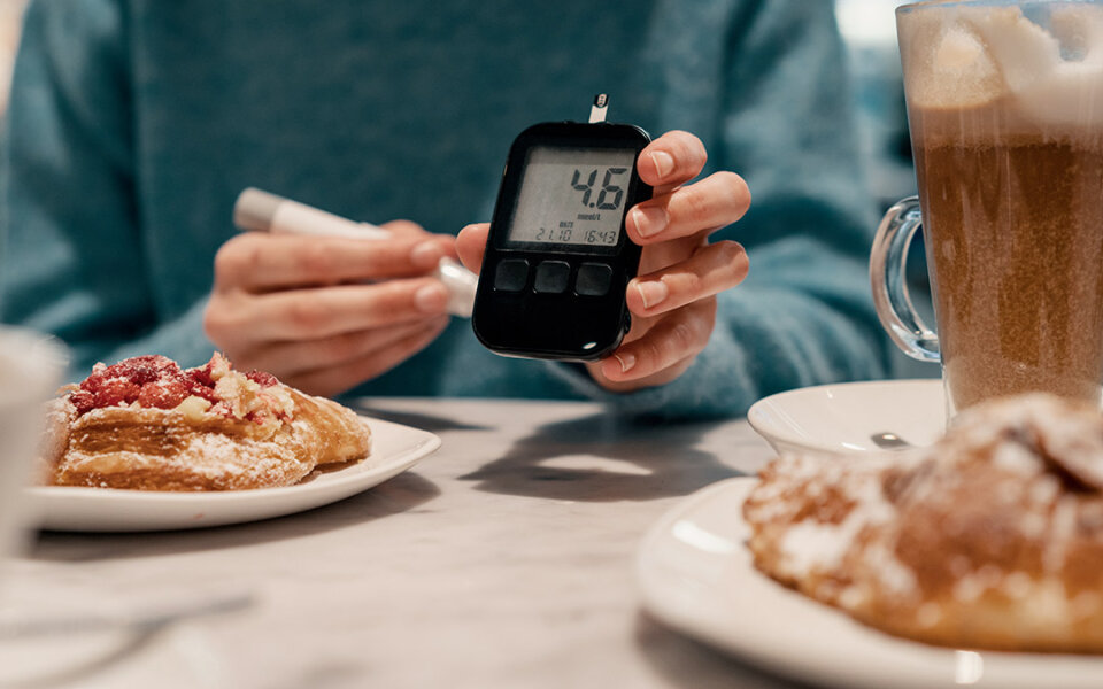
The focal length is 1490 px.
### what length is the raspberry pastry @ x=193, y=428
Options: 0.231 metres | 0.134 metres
0.134 metres

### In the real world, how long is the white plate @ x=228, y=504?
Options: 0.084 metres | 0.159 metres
0.159 metres

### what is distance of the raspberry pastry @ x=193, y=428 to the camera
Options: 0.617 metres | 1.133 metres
0.617 metres

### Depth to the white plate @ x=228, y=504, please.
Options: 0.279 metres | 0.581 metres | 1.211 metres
0.581 metres

